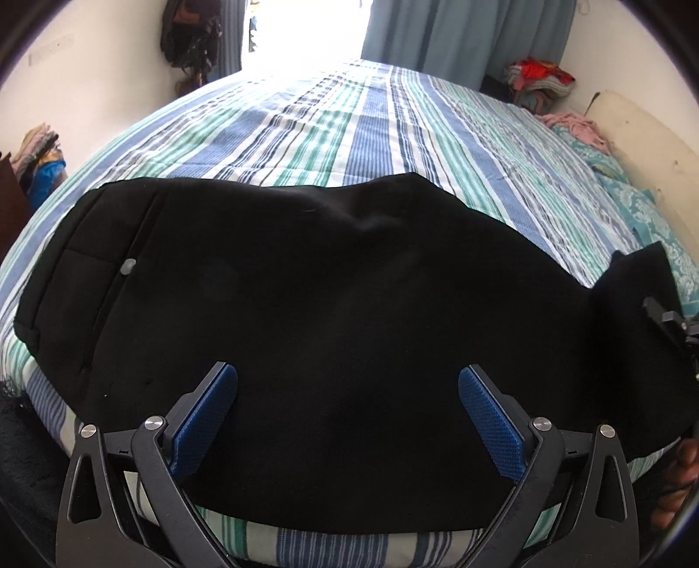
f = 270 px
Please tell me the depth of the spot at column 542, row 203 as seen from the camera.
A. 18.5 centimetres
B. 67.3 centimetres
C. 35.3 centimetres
C
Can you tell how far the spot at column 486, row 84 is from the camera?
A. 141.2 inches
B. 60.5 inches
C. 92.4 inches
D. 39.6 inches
B
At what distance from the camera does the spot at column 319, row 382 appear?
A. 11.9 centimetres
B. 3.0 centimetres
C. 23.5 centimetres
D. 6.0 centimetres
A
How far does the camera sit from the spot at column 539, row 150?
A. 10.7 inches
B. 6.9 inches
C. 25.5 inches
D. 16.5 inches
C
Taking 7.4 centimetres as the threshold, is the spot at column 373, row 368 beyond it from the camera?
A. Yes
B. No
A
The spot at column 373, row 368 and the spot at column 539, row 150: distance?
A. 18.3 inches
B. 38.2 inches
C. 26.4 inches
B
